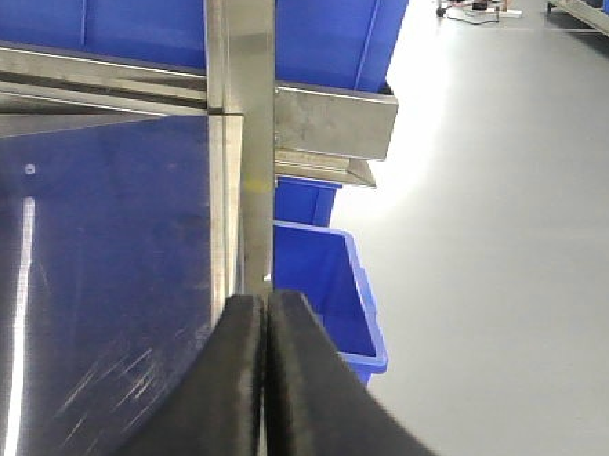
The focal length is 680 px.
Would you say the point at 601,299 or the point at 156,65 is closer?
the point at 156,65

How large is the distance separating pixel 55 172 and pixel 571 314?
1.46 m

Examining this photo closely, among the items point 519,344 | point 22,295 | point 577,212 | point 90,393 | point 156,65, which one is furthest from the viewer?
point 577,212

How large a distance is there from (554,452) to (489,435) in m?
0.11

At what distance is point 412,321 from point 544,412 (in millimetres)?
345

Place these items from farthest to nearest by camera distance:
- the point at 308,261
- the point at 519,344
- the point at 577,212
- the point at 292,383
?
the point at 577,212 > the point at 519,344 > the point at 308,261 > the point at 292,383

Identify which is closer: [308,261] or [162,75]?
[162,75]

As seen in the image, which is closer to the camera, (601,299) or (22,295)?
(22,295)

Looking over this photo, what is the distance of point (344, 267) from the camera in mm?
1242

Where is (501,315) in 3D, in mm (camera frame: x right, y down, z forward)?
(465, 205, 1678)

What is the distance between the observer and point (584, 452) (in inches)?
52.59

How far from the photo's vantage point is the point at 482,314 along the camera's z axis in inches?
66.15

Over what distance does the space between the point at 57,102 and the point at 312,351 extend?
0.60m

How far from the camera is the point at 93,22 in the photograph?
0.68 m

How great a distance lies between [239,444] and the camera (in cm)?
7.4

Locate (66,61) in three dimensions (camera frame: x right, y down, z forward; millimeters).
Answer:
(-232, -163, 648)

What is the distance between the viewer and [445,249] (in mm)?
1919

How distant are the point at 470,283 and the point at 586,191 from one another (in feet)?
2.37

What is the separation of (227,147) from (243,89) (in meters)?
0.08

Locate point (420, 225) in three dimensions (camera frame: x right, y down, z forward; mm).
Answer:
(337, -8, 2022)

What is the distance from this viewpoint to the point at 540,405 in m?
1.43

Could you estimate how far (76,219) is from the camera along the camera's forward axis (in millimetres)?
457

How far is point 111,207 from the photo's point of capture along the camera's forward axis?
18.58 inches
